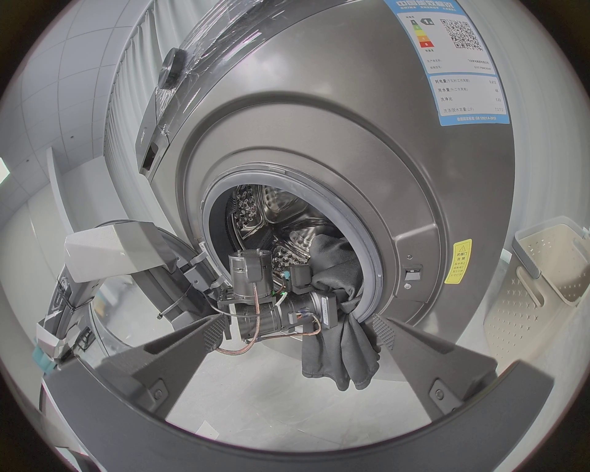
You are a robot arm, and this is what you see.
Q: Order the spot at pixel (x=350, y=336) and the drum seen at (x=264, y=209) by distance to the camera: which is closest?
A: The spot at pixel (x=350, y=336)
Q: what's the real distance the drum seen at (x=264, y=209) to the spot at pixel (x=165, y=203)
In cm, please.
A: 34.5 centimetres
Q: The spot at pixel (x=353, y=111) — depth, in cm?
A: 9.5 centimetres
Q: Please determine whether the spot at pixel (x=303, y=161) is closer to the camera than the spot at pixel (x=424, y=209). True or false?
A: False
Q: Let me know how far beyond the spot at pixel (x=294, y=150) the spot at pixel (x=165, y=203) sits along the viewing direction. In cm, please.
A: 16.6 centimetres
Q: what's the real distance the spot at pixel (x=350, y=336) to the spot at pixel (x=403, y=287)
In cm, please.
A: 13.1 centimetres
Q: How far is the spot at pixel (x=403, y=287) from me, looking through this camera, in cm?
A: 16.0 centimetres
